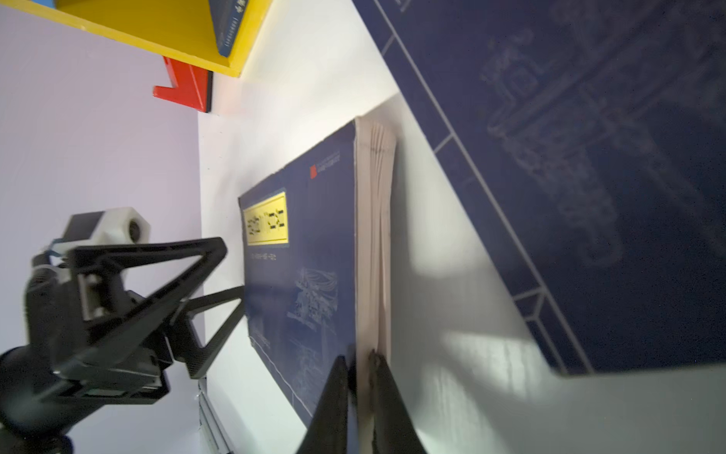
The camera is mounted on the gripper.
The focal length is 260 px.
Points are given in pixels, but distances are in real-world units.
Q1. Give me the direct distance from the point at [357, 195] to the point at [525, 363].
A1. They're about 0.070 metres apart.

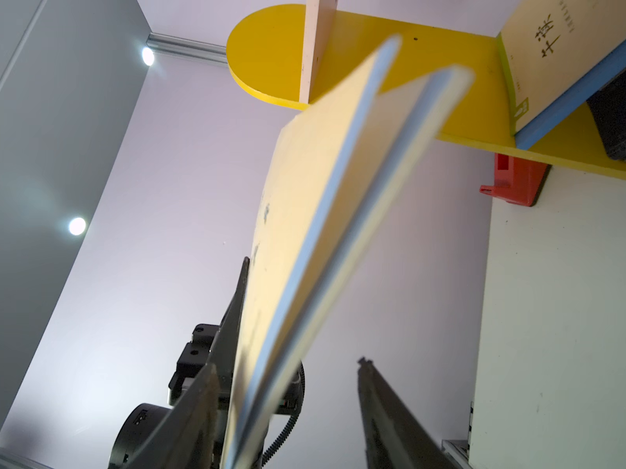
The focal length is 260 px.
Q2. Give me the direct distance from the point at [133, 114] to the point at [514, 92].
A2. They're about 0.856 metres apart.

